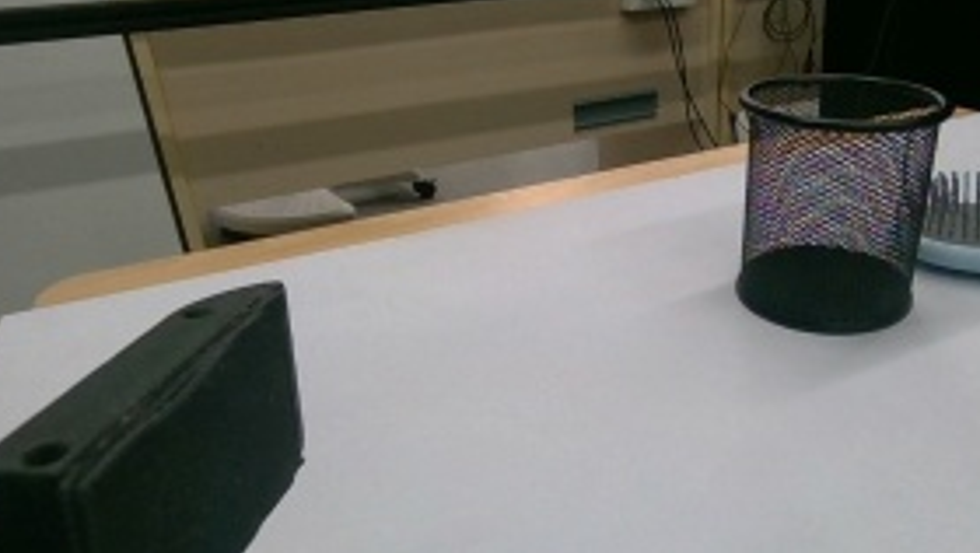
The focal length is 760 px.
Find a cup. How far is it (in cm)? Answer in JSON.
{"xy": [841, 131], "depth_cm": 29.9}
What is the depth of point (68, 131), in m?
1.21
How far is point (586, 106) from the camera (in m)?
1.67
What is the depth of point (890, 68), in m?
1.50
